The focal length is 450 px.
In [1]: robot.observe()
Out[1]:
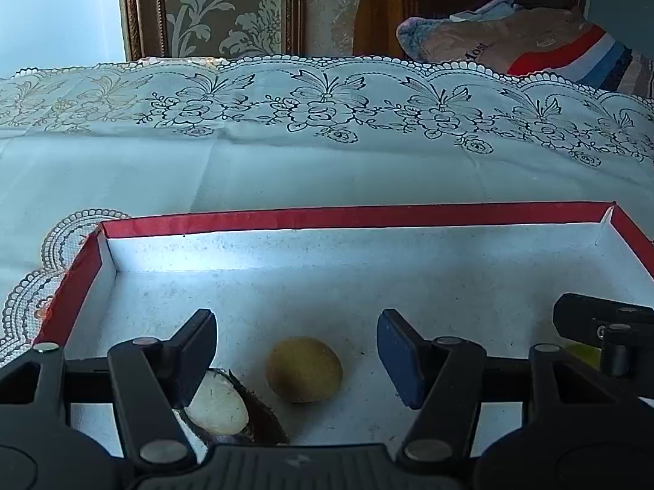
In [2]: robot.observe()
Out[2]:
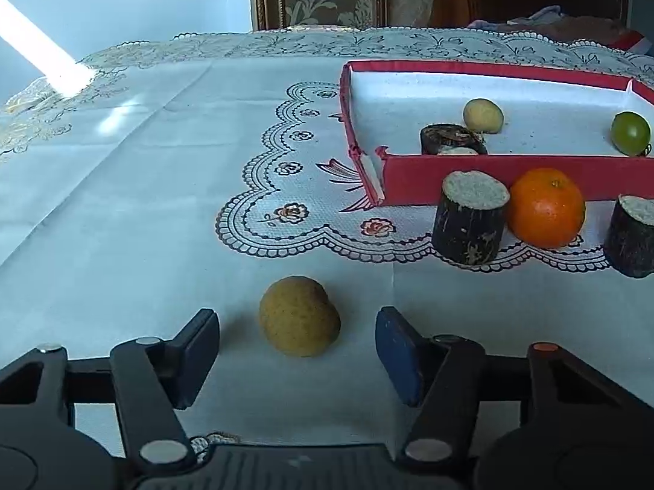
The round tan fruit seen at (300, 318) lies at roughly 0.15 m from the camera.
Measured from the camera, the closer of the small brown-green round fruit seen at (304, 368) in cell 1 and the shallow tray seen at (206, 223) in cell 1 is the small brown-green round fruit.
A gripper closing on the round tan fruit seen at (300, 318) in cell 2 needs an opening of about 0.03 m.
